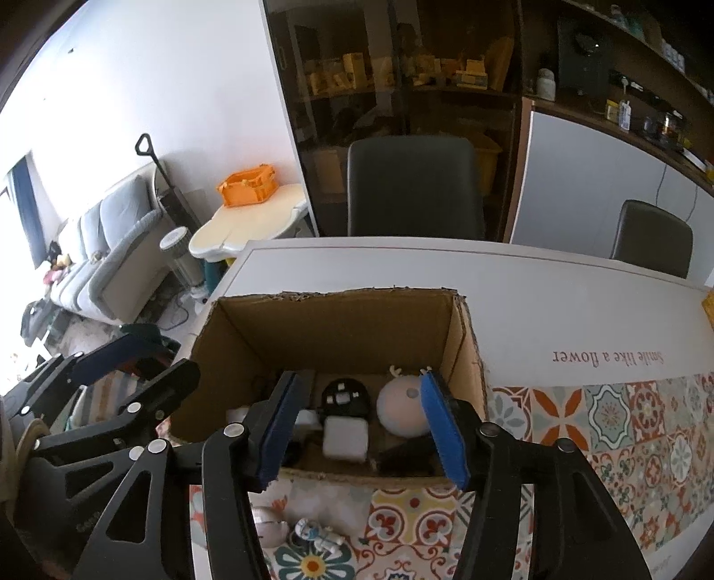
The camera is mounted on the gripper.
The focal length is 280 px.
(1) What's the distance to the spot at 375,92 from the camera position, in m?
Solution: About 0.773 m from the camera.
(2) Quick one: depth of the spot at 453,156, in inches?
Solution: Its depth is about 25.9 in.
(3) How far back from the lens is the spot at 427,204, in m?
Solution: 0.735 m or so.
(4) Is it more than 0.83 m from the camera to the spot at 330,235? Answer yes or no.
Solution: Yes
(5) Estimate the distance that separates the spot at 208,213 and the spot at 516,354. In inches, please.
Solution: They're about 78.7 in apart.
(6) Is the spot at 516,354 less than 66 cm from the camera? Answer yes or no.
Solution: Yes
